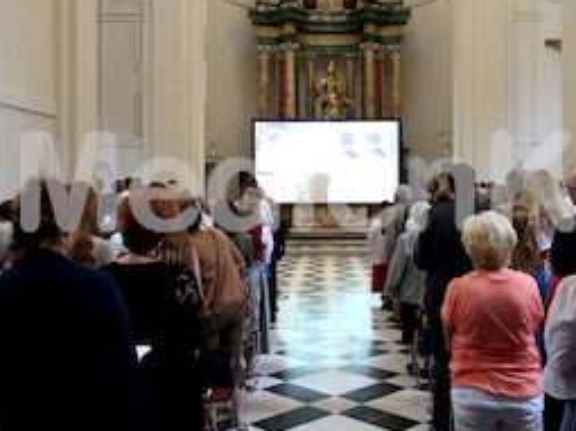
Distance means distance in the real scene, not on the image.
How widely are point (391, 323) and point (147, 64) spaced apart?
7.47m

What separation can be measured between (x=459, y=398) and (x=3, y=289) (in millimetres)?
1808

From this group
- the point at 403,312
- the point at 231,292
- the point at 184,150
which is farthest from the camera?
the point at 184,150

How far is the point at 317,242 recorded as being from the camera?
16453 mm

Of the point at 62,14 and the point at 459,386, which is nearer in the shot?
the point at 459,386

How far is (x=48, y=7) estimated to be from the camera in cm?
725

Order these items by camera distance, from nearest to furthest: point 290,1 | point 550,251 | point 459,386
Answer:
point 459,386 → point 550,251 → point 290,1

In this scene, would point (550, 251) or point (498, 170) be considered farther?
point (498, 170)

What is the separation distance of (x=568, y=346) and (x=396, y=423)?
10.2ft

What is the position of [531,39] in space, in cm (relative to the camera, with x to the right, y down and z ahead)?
(492, -355, 1334)

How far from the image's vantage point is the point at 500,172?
514 inches

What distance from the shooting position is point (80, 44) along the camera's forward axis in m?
7.60

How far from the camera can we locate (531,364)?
277cm

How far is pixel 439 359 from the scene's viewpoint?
4315mm

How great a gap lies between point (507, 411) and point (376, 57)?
15190 mm

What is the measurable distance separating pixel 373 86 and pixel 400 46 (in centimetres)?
125

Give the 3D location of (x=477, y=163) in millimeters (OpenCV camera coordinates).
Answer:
(3744, -1030, 13191)

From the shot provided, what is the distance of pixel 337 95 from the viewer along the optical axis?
1748 cm

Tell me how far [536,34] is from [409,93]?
4.87m

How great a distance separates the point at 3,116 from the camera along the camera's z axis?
6241 millimetres

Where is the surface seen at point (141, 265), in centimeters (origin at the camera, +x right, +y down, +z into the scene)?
(-58, 19, 280)

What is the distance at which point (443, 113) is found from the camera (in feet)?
54.9

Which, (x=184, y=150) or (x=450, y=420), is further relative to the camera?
(x=184, y=150)
